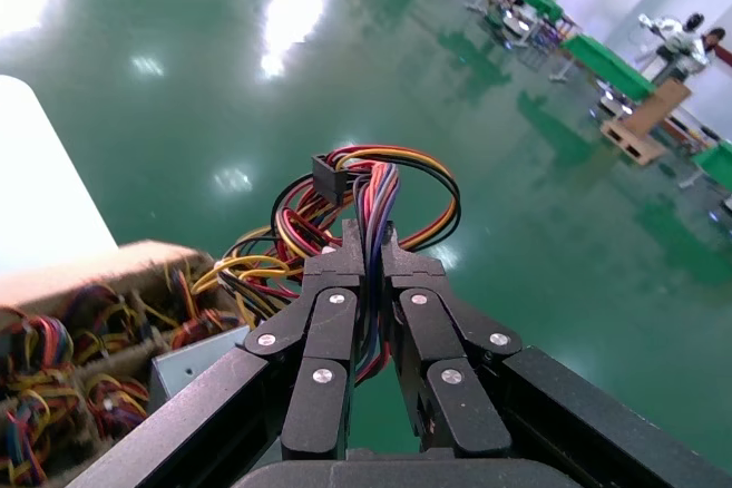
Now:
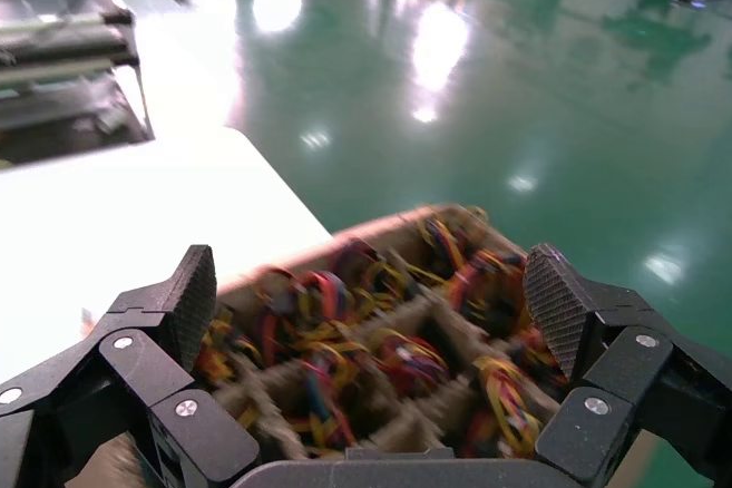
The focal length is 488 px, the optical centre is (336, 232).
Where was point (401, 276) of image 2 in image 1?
[137, 316]
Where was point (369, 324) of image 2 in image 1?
[90, 366]
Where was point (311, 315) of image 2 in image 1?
[32, 358]
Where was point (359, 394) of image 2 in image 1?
[70, 428]
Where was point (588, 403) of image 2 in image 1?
on the gripper
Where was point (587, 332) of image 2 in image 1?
on the gripper
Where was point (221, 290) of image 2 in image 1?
out of view
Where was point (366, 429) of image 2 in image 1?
[69, 458]
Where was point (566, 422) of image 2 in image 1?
on the gripper
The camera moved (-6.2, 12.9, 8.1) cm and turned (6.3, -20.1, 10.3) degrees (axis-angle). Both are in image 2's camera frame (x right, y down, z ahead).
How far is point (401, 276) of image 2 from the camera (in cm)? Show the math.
Match in image 1: (137, 316)
Lens distortion: small
Without the rotation = (137, 316) rotated by (-6.3, 20.1, -10.3) degrees = (337, 383)
Shift in y = 383 − 276 = 107 px
Pixels from centre = 383 − 232 = 151 px
Depth = (focal length × move down − pixels from centre × move ahead) / shift = (488 × 12.9 − 151 × 8.1) / 107 = (6295.2 − 1223.1) / 107 = 5072.1 / 107 = 47.4 cm
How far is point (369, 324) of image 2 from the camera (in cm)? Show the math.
Match in image 1: (90, 366)
Lens distortion: small
Without the rotation = (90, 366) rotated by (-6.3, 20.1, -10.3) degrees = (303, 435)
Shift in y = 435 − 324 = 111 px
Pixels from centre = 435 − 232 = 203 px
Depth = (focal length × move down − pixels from centre × move ahead) / shift = (488 × 12.9 − 203 × 8.1) / 111 = (6295.2 − 1644.3) / 111 = 4650.9 / 111 = 41.9 cm
